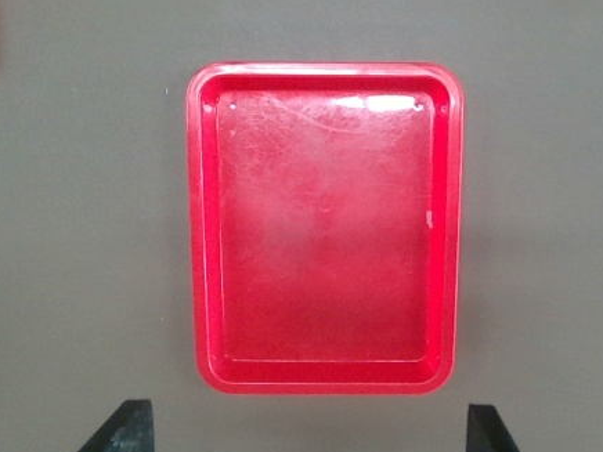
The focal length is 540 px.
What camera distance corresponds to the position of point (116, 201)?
571 millimetres

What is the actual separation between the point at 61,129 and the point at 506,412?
1.833 ft

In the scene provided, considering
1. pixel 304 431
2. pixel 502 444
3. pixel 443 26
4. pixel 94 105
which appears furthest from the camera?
pixel 304 431

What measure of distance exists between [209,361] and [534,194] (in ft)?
1.233

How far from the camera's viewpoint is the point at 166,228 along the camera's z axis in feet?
1.874

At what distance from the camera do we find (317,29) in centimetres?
52.4

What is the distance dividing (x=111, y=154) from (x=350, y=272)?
27.4 cm

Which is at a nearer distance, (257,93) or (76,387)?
(257,93)

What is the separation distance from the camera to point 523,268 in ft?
1.785

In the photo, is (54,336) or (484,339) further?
(54,336)

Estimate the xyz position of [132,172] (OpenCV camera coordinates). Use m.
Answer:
(-0.172, -0.055, 0.565)

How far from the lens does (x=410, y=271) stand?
0.555 metres

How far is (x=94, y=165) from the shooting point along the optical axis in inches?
22.32

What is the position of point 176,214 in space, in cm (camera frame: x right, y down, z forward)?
(-12.8, -1.2, 56.8)

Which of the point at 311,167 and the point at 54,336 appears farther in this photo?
the point at 54,336

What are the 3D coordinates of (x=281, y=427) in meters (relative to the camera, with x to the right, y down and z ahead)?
(-0.021, 0.223, 0.597)

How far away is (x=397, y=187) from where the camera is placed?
0.542 meters

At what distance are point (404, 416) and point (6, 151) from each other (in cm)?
50.4

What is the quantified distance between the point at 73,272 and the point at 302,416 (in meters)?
0.289

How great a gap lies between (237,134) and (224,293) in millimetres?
167

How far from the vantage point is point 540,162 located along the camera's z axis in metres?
0.525

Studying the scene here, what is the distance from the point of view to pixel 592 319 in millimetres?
546

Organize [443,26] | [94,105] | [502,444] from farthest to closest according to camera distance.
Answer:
[94,105] > [443,26] > [502,444]
